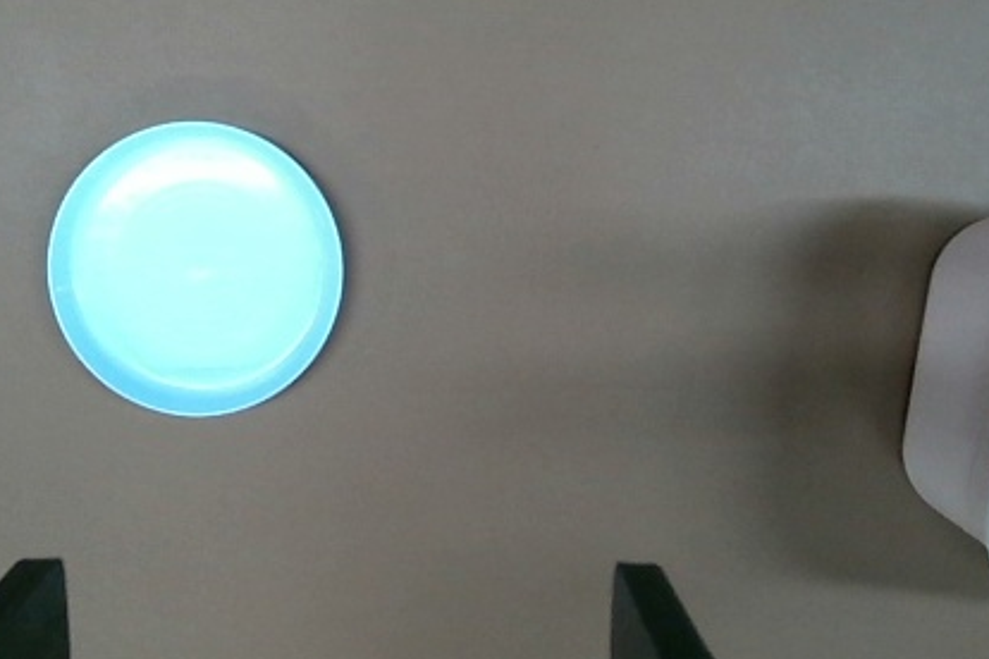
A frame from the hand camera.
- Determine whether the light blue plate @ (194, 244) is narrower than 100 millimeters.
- No
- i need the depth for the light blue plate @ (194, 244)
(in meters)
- About 0.59 meters.
